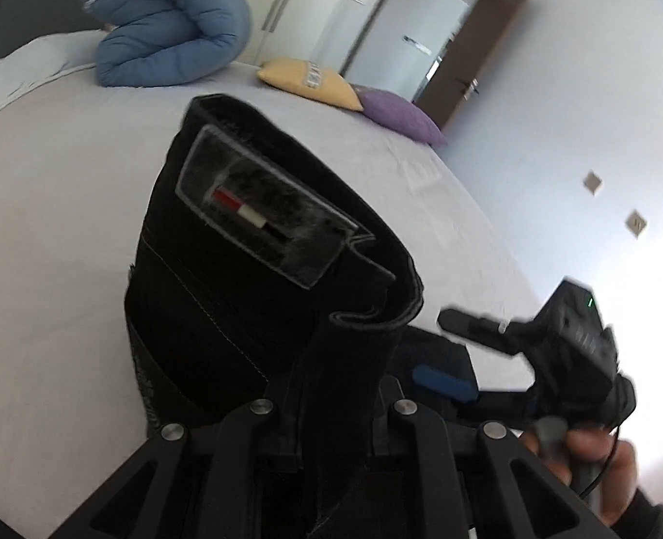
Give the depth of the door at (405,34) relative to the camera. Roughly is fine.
207 centimetres

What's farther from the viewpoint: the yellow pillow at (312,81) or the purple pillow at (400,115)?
the purple pillow

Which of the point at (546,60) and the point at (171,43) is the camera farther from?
the point at (546,60)

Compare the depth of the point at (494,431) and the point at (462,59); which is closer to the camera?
the point at (494,431)

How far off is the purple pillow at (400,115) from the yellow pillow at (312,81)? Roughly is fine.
37 centimetres

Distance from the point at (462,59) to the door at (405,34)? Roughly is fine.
75 centimetres

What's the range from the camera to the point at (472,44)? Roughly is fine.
161 centimetres

